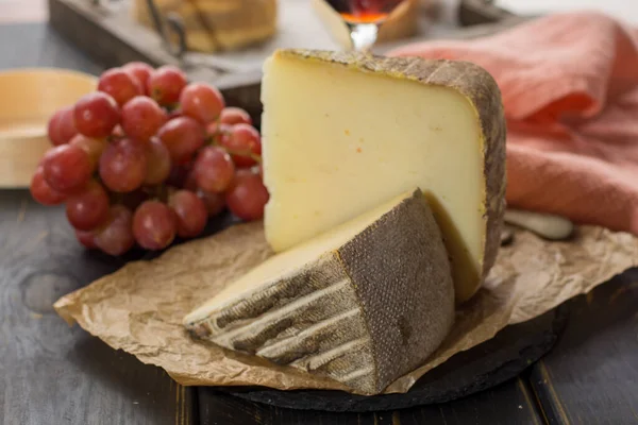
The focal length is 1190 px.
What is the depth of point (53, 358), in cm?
54.4
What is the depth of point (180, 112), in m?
0.64
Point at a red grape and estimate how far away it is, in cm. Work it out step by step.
Position in the image: (123, 166)
Edge pixels: (117, 191), (130, 139)
Apparent size = √((130 - 117)² + (191 - 139)²) = 54 px
Real size ≈ 2.7 cm
Distance = focal length × real size / apparent size = 1190 × 2.7 / 54 = 59.5 cm
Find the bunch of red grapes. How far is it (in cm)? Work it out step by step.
Position in the image: (150, 160)
Edge pixels: (35, 173), (261, 150)
Apparent size = √((261 - 35)² + (173 - 150)²) = 227 px
Real size ≈ 11.8 cm
Distance = focal length × real size / apparent size = 1190 × 11.8 / 227 = 61.9 cm
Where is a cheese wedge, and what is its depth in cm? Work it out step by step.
Position in the image: (343, 299)
Edge pixels: (192, 335), (450, 271)
Apparent size = √((450 - 192)² + (335 - 271)²) = 266 px
Real size ≈ 11.6 cm
Distance = focal length × real size / apparent size = 1190 × 11.6 / 266 = 51.9 cm
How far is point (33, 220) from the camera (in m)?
0.66
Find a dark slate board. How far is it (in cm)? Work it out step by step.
Position in the image: (435, 381)
Edge pixels: (202, 401), (559, 334)
Apparent size = √((559 - 202)² + (401 - 334)²) = 363 px
Real size ≈ 16.3 cm
Distance = focal length × real size / apparent size = 1190 × 16.3 / 363 = 53.4 cm
